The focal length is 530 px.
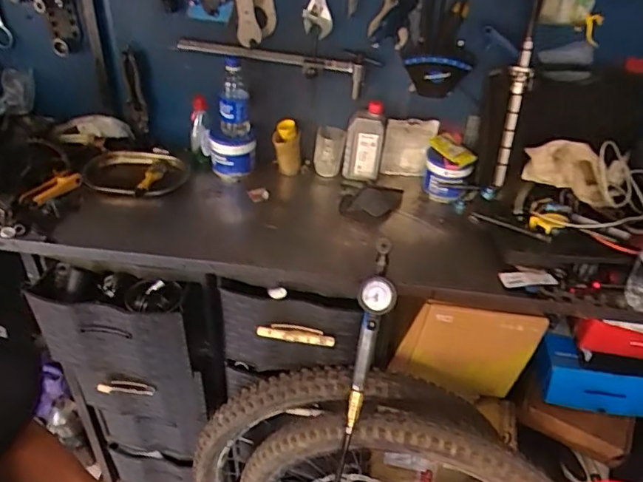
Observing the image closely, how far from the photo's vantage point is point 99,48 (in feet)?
3.693

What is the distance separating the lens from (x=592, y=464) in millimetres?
1123

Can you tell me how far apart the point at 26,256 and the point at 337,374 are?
0.616 metres

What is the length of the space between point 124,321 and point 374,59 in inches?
27.02

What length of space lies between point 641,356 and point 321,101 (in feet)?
2.694

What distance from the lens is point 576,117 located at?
3.469 ft

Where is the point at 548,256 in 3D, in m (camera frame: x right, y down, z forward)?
(0.397, 0.026, 0.917)

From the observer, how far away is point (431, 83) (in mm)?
1055

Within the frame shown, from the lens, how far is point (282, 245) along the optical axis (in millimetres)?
1074

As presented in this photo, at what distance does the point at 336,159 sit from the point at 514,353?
0.552 metres

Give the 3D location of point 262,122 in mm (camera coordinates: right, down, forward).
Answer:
(-135, -270, 1195)

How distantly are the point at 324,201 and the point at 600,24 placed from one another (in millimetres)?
615

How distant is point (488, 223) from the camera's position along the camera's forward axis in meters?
1.020

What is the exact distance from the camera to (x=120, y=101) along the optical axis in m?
1.175

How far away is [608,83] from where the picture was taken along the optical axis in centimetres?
102.6

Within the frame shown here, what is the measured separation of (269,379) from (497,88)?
2.342 ft

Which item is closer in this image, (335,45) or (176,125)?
(335,45)

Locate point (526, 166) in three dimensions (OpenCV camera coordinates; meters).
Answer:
(0.412, -0.149, 1.055)

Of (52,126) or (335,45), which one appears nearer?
(335,45)

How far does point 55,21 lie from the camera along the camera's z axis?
1.083 metres

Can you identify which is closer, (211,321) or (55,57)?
(211,321)
